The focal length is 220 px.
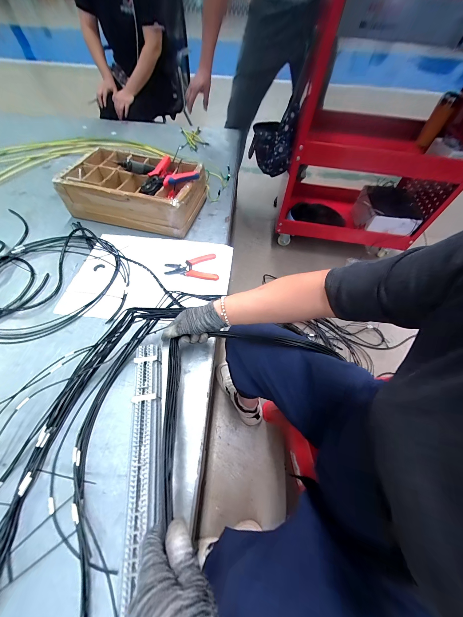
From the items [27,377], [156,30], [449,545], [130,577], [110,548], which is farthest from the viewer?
[156,30]

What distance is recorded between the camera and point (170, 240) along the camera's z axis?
0.698 m

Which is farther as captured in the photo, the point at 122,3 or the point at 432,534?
the point at 122,3

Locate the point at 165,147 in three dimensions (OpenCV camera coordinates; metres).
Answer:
(-0.413, -1.012, 1.364)

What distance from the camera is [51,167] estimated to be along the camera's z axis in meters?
0.947

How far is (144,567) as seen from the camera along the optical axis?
0.207 meters

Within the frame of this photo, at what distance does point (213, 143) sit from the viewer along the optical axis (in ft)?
3.986

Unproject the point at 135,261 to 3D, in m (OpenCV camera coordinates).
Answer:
(-0.276, -0.136, 0.626)

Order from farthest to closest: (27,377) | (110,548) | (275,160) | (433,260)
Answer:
(275,160), (27,377), (110,548), (433,260)

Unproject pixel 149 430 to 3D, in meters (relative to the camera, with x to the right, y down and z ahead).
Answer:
(-0.138, 0.205, 0.366)

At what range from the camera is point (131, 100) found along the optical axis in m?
1.319

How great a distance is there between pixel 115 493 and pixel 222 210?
808mm

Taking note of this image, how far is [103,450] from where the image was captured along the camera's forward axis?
1.272ft

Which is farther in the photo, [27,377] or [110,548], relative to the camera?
[27,377]

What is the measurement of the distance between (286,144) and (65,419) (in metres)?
1.381

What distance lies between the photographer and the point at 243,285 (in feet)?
4.012

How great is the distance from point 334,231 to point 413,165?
1.351ft

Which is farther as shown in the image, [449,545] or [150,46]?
[150,46]

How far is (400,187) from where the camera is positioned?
126.4cm

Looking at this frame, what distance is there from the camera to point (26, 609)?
0.945ft

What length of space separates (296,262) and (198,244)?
808 millimetres

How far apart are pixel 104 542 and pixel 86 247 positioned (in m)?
0.688

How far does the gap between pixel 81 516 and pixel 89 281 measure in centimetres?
49.1
